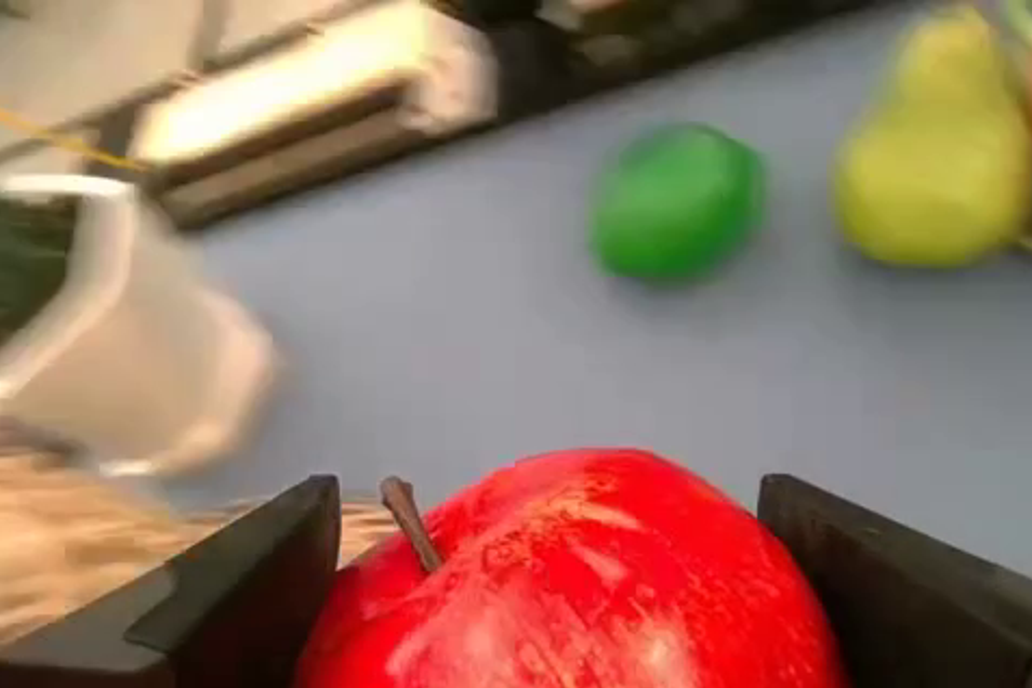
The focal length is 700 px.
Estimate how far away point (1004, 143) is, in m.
0.259
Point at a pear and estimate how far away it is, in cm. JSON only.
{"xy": [940, 172], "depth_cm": 26.4}
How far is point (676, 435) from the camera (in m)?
0.322
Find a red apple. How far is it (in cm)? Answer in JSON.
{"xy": [606, 647], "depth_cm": 6.6}
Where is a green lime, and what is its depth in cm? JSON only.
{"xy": [680, 195], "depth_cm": 31.3}
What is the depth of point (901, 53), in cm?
36.5
